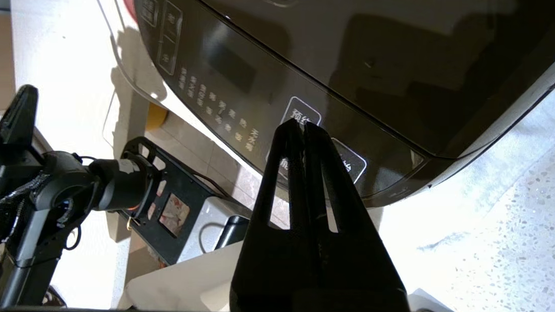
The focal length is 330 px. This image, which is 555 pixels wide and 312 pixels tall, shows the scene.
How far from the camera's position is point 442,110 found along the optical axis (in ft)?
0.407

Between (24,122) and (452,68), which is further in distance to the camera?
(24,122)

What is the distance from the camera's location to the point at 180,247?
1.697ft

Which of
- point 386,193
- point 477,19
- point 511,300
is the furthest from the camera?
point 511,300

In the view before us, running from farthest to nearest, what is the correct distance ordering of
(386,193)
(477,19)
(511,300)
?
1. (511,300)
2. (386,193)
3. (477,19)

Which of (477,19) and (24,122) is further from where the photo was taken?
(24,122)

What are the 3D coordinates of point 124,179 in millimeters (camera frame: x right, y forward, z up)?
(-243, 510, -37)

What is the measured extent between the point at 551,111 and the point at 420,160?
21.4 centimetres

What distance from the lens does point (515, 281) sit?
308 millimetres

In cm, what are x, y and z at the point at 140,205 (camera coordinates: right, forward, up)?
(-23.5, 54.8, -8.5)

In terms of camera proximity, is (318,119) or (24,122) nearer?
(318,119)

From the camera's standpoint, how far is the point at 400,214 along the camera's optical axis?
35.9 cm

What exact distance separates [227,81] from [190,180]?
0.354 meters

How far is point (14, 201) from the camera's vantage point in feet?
1.293

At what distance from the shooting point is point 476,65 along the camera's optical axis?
0.368 feet

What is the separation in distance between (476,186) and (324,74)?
24.3cm

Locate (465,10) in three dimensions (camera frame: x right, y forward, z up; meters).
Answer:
(0.063, 0.107, 0.049)

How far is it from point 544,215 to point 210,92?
11.88 inches

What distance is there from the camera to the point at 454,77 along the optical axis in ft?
0.386

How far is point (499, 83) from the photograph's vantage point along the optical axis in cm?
11.1

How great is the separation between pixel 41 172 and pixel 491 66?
46.4 cm

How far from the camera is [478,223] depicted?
0.317 metres

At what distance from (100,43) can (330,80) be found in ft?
2.151
